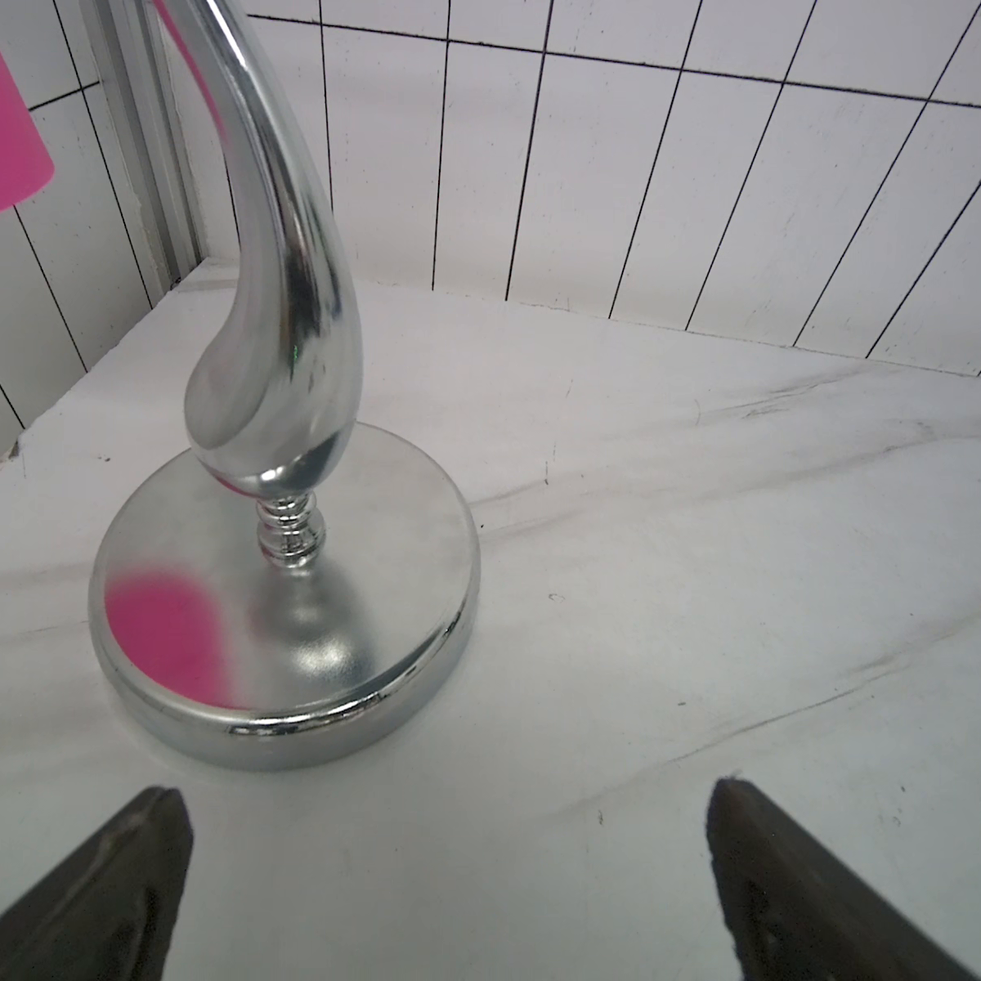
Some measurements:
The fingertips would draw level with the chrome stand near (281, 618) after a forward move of 88 millimeters.
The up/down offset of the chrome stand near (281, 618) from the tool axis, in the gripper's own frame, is 35 millimeters down.
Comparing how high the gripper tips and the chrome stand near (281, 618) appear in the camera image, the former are lower.
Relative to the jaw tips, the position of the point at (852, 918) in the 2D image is lower.
